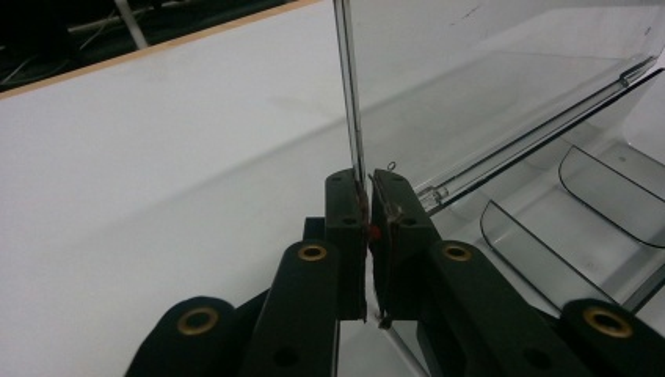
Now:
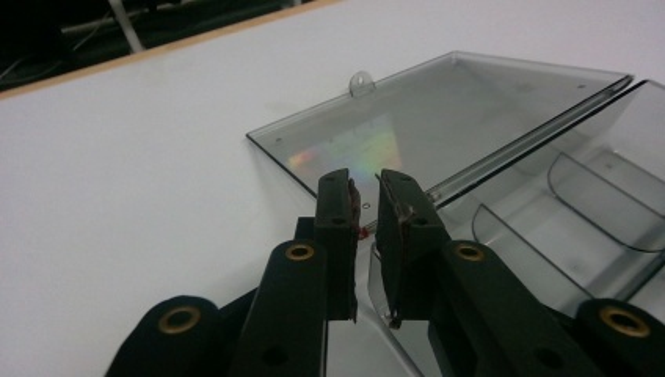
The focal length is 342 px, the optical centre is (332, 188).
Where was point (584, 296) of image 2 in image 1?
[598, 294]
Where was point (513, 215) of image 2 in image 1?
[523, 212]
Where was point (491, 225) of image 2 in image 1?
[501, 222]
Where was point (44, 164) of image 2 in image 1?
[48, 162]
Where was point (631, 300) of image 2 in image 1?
[652, 298]
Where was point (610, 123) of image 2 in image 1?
[625, 114]
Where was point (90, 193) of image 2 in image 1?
[93, 192]
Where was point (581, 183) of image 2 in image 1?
[593, 177]
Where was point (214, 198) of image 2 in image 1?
[217, 195]
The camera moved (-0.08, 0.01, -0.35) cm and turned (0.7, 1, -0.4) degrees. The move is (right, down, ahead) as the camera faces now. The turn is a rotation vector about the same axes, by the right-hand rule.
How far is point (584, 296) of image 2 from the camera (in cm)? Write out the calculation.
Match in image 1: (598, 294)
Lens distortion: small
Corrected for the turn = (598, 294) rotated by (-0.7, -1, 0.4) degrees = (589, 299)
Disparity in x = 589 - 584 = 5 px, too small to triangulate
Depth ~ 14.5 cm
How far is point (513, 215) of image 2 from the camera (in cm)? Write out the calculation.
Match in image 1: (523, 212)
Lens distortion: small
Corrected for the turn = (523, 212) rotated by (-0.7, -1, 0.4) degrees = (515, 217)
Disparity in x = 515 - 513 = 2 px, too small to triangulate
Depth ~ 17.4 cm
